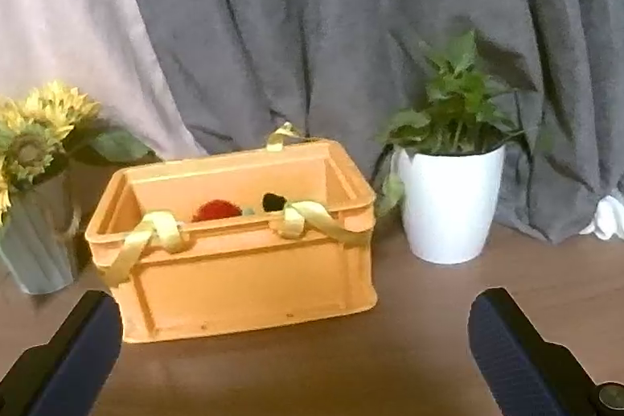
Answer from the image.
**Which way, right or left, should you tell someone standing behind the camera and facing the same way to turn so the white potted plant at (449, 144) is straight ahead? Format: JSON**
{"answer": "right"}

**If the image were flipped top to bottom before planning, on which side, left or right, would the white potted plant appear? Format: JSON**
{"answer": "right"}

